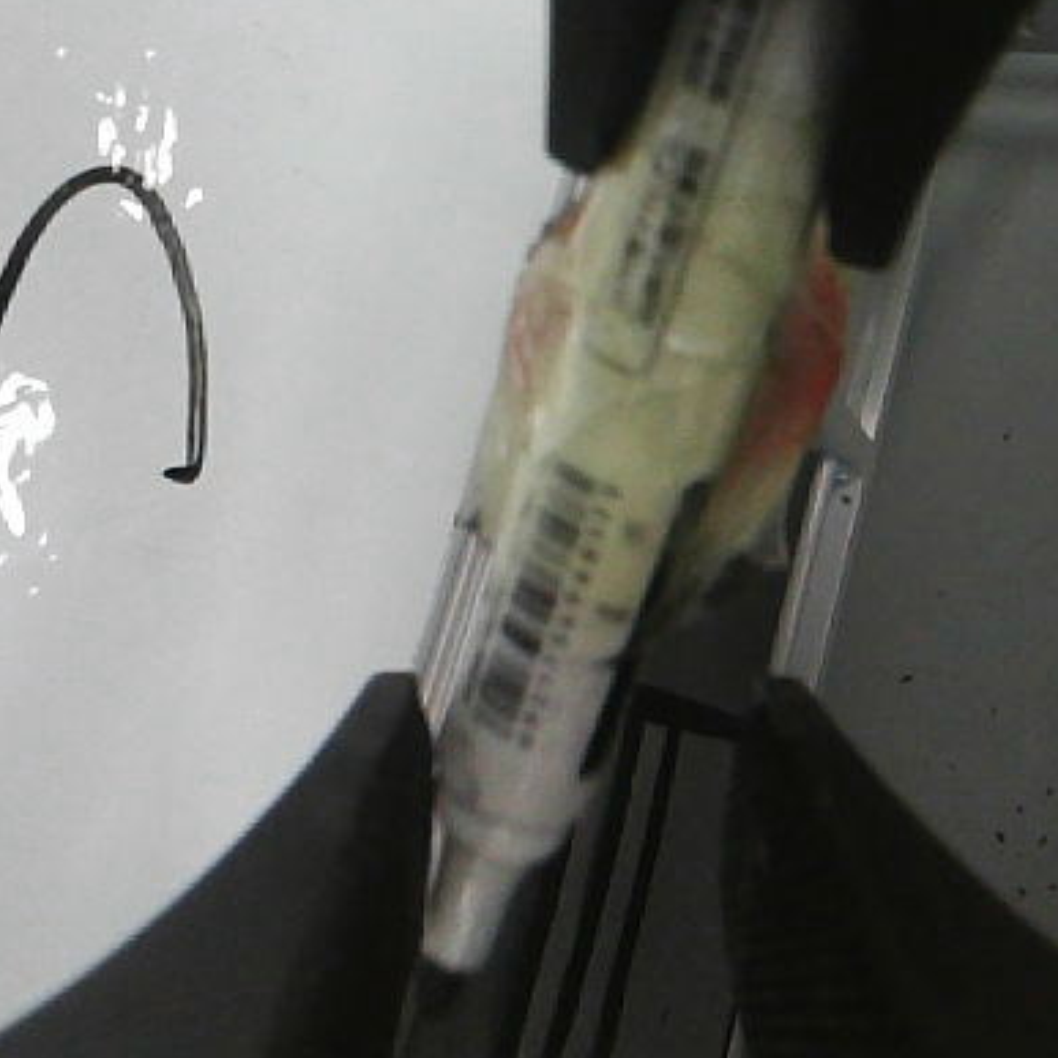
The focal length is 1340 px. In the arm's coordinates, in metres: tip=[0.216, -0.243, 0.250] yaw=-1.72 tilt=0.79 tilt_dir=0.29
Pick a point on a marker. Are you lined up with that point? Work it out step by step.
Marker: at (662, 280)
Spot straight below the gripper: (584, 774)
Error right in the image ≈ 0.016 m
Error up in the image ≈ 0.033 m
Image right, in the arm's axes = (cos(yaw), sin(yaw)) = (cos(-1.72), sin(-1.72)) = (-0.149, -0.989)
Image up, in the arm's axes = (-sin(yaw), cos(yaw)) = (0.989, -0.149)
Move = error right × image right + error up × image up = 0.016 × (-0.149, -0.989) + 0.033 × (0.989, -0.149) = (0.030, -0.021) m
Target = tip + move = (0.216, -0.243) + (0.030, -0.021) = (0.246, -0.264) m
Distance to move = √(0.030² + (-0.021)²) = 0.037 m
Lined up (within 0.02 m)? 0.037 ≥ 0.02, so no
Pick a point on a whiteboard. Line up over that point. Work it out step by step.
Whiteboard: at (25, 671)
Spot straight below the gripper: (584, 774)
Error right in the image ≈ -0.137 m
Error up in the image ≈ 0.024 m
Image right, in the arm's axes = (cos(yaw), sin(yaw)) = (cos(-1.72), sin(-1.72)) = (-0.149, -0.989)
Image up, in the arm's axes = (-sin(yaw), cos(yaw)) = (0.989, -0.149)
Move = error right × image right + error up × image up = -0.137 × (-0.149, -0.989) + 0.024 × (0.989, -0.149) = (0.044, 0.132) m
Target = tip + move = (0.216, -0.243) + (0.044, 0.132) = (0.260, -0.111) m
Distance to move = √(0.044² + 0.132²) = 0.139 m
Lined up to begin with (within 0.02 m)? 0.139 ≥ 0.02, so no
